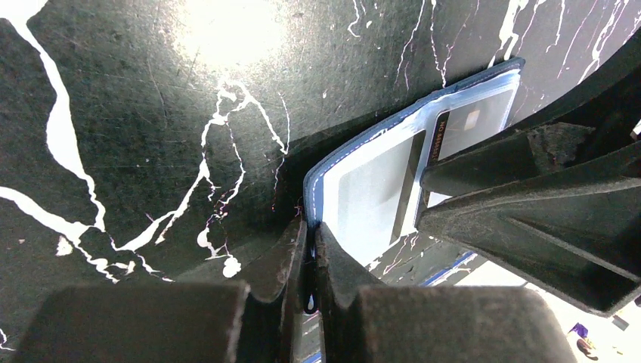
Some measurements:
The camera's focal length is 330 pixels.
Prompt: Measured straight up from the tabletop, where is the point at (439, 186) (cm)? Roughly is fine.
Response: ~2 cm.

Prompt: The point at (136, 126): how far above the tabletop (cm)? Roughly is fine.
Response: ~0 cm.

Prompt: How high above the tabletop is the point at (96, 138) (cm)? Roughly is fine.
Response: ~0 cm.

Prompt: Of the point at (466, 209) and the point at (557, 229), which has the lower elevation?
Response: The point at (466, 209).

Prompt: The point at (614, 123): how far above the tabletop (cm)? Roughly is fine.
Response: ~6 cm.

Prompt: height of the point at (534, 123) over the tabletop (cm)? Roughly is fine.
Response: ~4 cm.

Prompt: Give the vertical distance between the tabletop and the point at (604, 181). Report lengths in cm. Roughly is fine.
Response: ~8 cm.

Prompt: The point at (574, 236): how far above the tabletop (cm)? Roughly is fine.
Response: ~8 cm.

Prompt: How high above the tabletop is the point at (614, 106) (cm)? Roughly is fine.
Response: ~6 cm.

